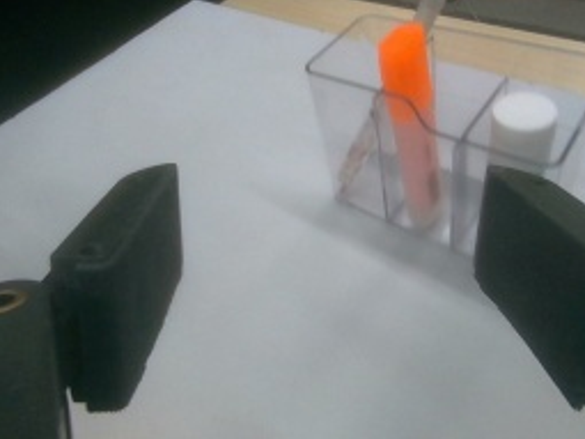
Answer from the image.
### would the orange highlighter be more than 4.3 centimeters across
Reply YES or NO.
NO.

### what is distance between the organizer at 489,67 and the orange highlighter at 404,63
7 centimeters.

